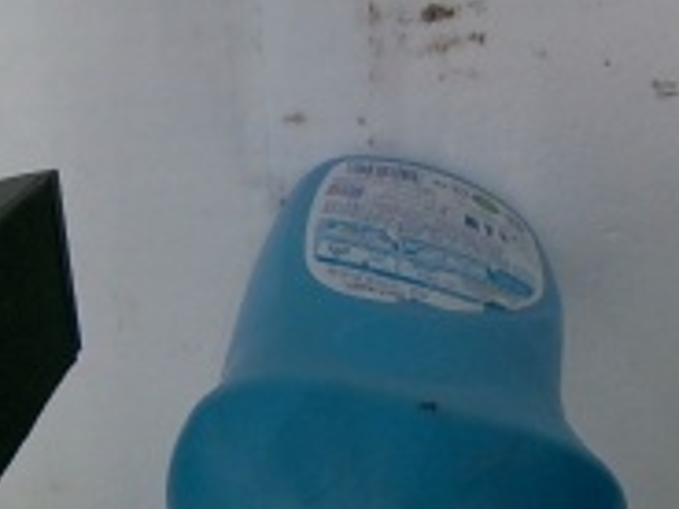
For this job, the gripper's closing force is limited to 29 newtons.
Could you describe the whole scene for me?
A blue plastic bottle with a pale printed label is set against a whitish surface marked with brown specks and stains. A dark, angular shape pokes in from the left edge. The picture is rather blurry, so the label's text can't be read clearly.
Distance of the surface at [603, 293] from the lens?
Depth: 28.9 centimeters.
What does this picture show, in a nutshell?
It shows a close view of a blue plastic bottle with a printed label against a stained, whitish surface.
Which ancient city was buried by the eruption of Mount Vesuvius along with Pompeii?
Herculaneum was also buried by the eruption in AD 79.
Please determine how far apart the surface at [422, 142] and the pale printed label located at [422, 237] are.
I get 7.4 centimeters.
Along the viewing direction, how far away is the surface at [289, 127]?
Maybe 27.9 centimeters.
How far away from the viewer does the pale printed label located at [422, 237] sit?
The pale printed label located at [422, 237] sits about 21.2 centimeters away.
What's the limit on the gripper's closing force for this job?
29 newtons
